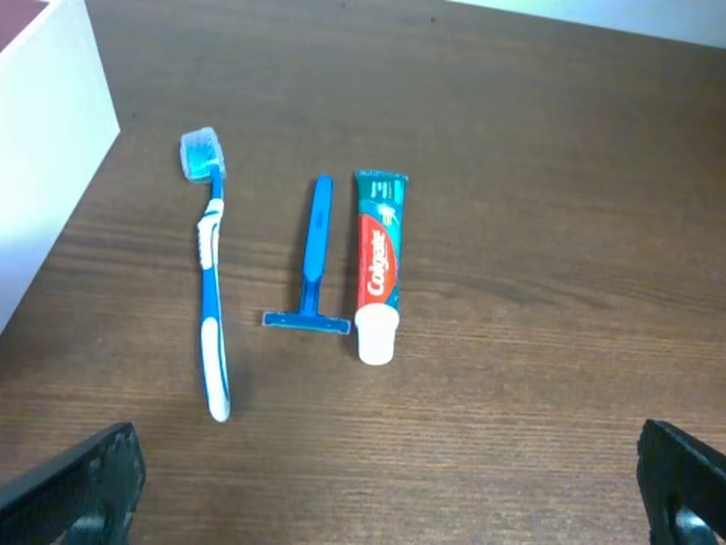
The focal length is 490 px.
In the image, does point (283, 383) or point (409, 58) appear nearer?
point (283, 383)

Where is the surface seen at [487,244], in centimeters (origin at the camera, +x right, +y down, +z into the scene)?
(8.0, -1.8, 31.3)

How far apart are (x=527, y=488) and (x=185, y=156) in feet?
0.871

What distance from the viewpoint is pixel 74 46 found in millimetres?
257

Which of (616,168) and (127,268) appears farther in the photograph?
(616,168)

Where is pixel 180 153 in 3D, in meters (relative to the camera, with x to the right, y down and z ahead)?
(-0.113, -0.074, 0.309)

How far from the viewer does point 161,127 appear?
33.8 centimetres

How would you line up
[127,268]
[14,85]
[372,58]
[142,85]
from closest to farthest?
[14,85] → [127,268] → [142,85] → [372,58]

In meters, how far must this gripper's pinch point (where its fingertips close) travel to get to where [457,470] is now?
0.142

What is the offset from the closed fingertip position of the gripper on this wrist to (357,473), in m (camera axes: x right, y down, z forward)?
(-0.005, 0.052, 0.118)

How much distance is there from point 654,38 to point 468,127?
0.374m

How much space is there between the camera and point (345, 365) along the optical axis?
0.245 m

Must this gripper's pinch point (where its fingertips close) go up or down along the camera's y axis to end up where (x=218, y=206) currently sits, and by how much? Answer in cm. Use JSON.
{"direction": "up", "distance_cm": 7.3}

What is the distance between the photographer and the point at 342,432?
0.732 feet

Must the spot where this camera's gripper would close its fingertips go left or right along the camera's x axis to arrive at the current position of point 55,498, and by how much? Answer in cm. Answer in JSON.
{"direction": "left", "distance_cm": 4.8}

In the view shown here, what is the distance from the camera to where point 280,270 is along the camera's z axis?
27.6 centimetres

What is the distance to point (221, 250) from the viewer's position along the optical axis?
279 mm

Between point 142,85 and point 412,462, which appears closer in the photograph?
point 412,462

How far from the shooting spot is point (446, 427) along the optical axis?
0.232 meters

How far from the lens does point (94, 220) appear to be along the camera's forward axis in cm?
27.9

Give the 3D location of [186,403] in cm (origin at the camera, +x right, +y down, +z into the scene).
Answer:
(-7.9, 5.9, 22.1)

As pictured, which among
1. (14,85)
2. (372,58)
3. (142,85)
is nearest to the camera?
(14,85)

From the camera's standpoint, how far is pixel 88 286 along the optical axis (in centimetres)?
25.1

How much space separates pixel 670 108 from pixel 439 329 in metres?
0.391

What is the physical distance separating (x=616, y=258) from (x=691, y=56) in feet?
1.353

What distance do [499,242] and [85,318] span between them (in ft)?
0.785

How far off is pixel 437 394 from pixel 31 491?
0.637 feet
